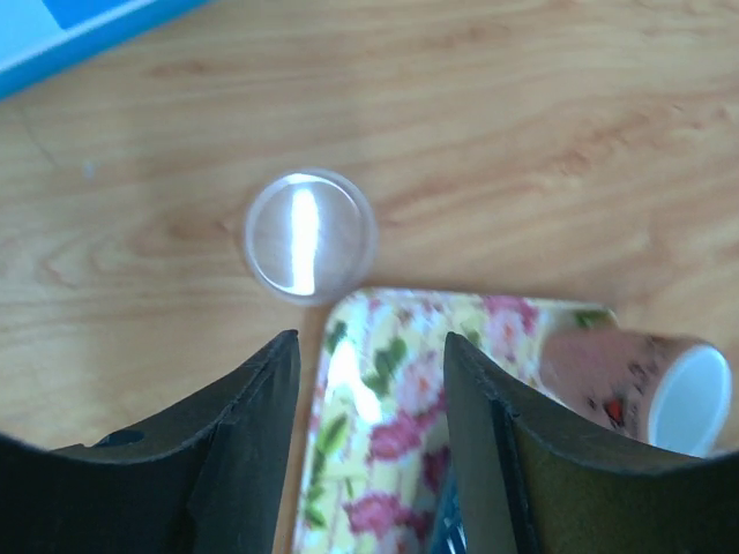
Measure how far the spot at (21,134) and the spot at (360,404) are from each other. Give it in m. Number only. 0.200
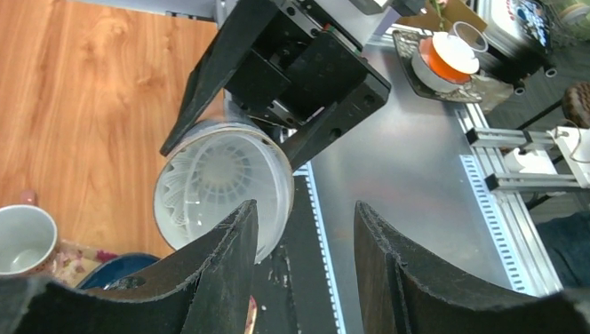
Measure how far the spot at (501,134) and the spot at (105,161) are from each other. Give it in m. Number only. 0.771
